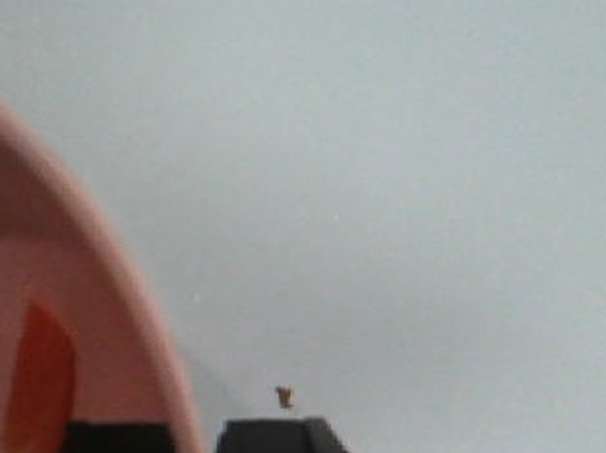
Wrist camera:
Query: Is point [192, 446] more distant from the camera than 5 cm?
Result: Yes.
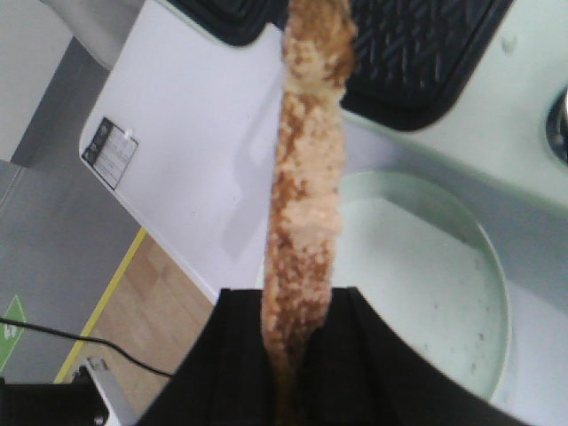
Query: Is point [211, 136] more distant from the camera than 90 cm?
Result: No.
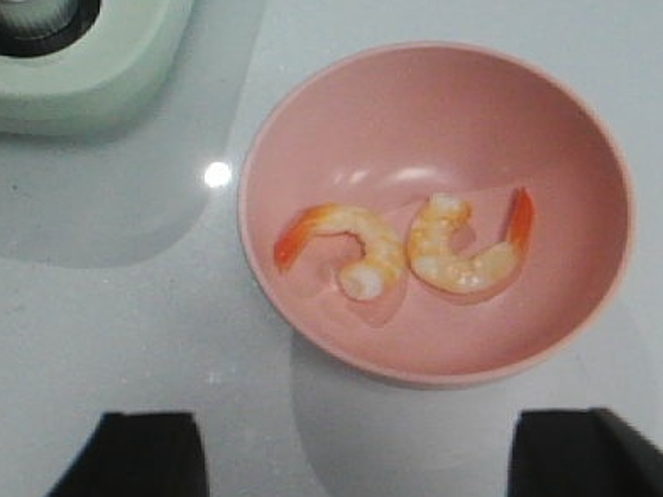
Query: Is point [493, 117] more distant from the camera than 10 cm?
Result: Yes.
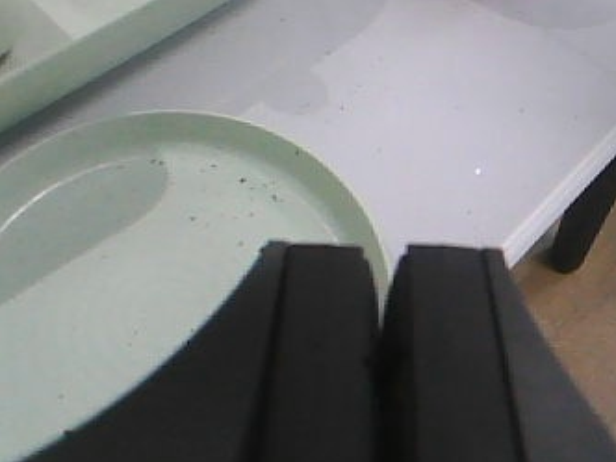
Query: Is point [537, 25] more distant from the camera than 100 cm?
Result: No.
